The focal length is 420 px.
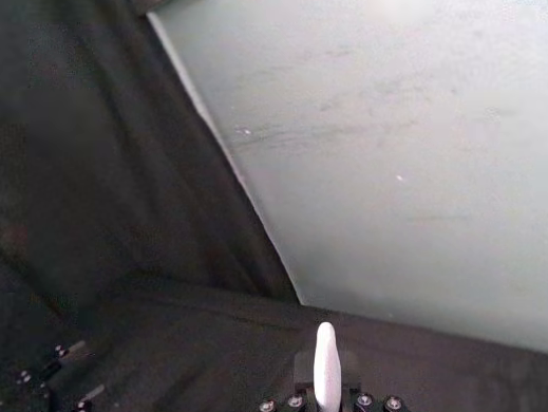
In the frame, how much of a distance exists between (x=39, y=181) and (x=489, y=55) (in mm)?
847

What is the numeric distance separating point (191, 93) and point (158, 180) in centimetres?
21.2

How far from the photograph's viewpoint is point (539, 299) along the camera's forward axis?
0.719m

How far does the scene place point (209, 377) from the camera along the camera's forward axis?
0.564 metres

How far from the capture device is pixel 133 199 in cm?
96.5

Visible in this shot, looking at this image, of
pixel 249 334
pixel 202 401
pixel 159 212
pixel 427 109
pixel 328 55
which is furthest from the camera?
pixel 159 212

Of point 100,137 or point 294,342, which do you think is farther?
point 100,137

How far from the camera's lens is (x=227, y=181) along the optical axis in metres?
0.993

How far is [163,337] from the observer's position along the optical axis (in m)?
0.696

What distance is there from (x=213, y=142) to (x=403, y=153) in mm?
448

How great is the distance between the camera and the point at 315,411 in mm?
129

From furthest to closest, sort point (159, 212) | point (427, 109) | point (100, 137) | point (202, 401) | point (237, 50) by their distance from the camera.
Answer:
point (159, 212)
point (100, 137)
point (237, 50)
point (427, 109)
point (202, 401)

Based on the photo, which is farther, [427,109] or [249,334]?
[427,109]

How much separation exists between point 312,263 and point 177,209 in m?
0.358

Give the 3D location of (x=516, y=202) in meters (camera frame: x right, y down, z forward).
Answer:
(0.390, -0.006, 0.645)

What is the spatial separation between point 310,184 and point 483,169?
0.360 metres

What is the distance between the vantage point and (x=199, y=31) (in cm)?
84.8

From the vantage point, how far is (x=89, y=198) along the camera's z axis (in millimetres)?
923

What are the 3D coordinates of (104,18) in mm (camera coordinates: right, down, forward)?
(-343, -380, 859)

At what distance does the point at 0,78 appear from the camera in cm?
80.7

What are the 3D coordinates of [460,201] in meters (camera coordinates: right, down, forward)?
(0.324, -0.008, 0.703)

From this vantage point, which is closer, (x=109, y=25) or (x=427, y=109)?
(x=427, y=109)

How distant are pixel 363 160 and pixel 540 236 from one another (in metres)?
0.324
